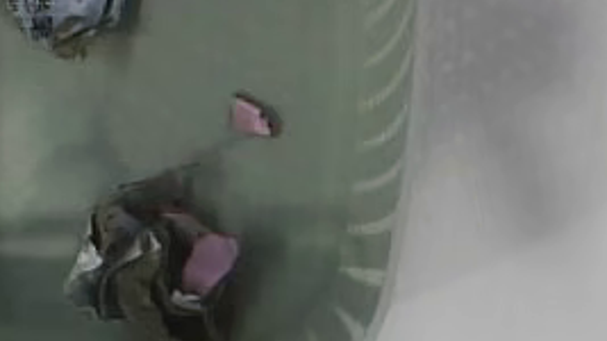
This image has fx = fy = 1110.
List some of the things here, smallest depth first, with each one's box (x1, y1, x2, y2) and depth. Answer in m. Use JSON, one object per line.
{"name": "small pink object", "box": [182, 234, 241, 298], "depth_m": 0.277}
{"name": "small pink object", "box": [232, 93, 282, 139], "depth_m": 0.291}

